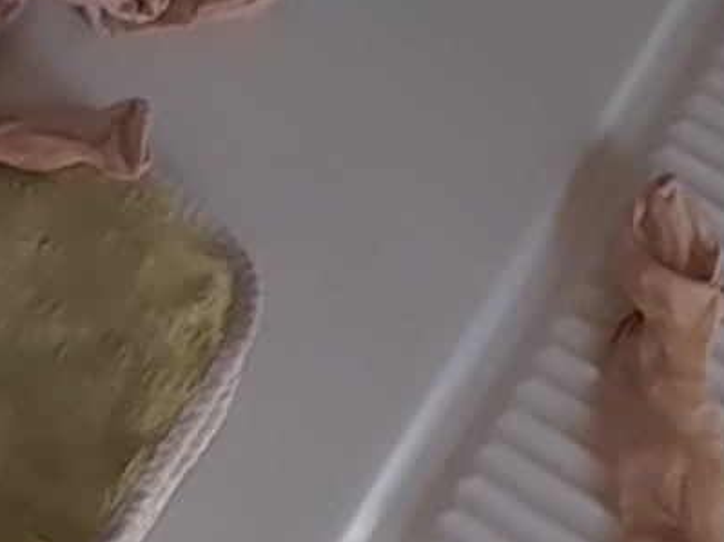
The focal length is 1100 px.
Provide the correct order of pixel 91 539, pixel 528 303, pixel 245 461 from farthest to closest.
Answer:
pixel 245 461 > pixel 528 303 > pixel 91 539

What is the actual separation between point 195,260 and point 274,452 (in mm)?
139

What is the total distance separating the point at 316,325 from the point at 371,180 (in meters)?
0.07

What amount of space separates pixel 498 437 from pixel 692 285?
0.313ft

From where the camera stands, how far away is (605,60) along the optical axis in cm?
51.7

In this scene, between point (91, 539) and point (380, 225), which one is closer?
point (91, 539)

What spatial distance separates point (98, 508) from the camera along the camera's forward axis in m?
0.39

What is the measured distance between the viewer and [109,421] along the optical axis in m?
0.40

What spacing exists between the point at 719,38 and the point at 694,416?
179 millimetres

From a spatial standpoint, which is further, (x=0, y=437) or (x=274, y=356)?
(x=274, y=356)

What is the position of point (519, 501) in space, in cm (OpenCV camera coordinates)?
(6.0, 8.7, 43.1)

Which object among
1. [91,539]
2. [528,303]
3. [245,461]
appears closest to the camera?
[91,539]

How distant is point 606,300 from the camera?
447 millimetres

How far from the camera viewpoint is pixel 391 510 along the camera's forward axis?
434mm

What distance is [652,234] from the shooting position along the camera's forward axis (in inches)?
17.39

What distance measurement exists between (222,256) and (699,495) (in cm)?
19.7

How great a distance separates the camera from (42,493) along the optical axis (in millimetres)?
399

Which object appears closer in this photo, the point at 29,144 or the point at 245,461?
the point at 29,144

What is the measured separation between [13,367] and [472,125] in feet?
0.80

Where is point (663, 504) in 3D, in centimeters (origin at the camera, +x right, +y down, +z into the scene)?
(11.0, 8.5, 41.7)

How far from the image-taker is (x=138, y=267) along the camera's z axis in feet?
1.31

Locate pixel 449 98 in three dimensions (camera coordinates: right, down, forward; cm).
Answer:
(4.2, -8.3, 52.8)

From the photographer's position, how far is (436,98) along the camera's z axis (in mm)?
528
